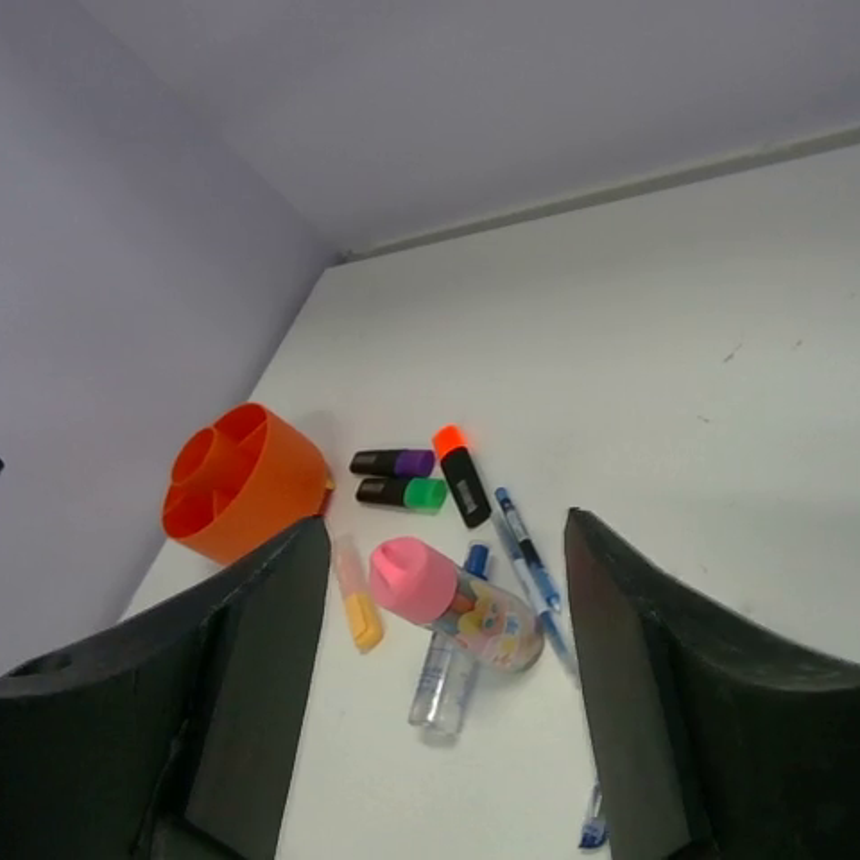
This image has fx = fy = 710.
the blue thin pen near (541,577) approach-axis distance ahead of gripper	0.15 meters
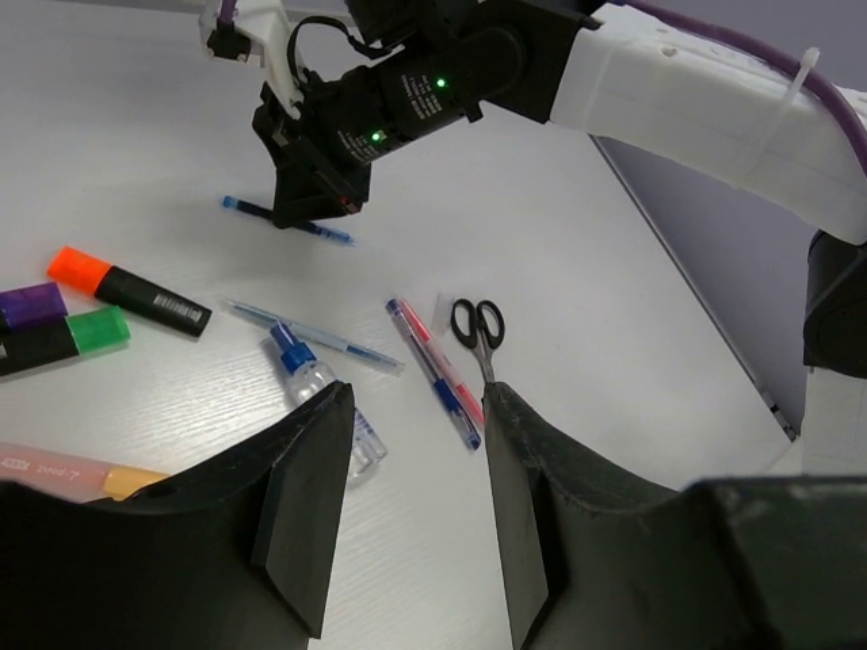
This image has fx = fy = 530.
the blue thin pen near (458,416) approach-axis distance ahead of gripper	0.15 meters
